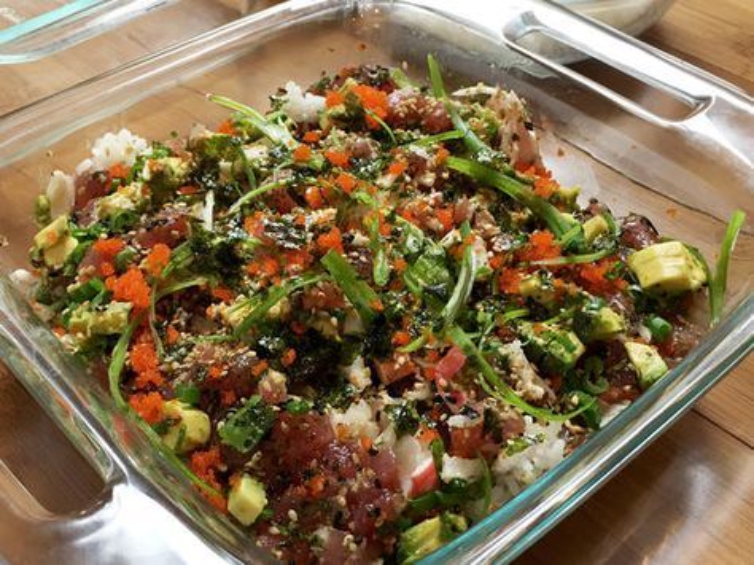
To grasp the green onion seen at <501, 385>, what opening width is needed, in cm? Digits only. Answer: 0.5
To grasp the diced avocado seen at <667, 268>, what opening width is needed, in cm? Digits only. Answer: 1.5
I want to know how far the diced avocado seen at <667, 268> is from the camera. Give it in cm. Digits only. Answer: 42.7
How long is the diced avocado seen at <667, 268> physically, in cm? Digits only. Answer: 2.4
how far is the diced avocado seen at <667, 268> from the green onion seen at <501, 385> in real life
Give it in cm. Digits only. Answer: 7.5
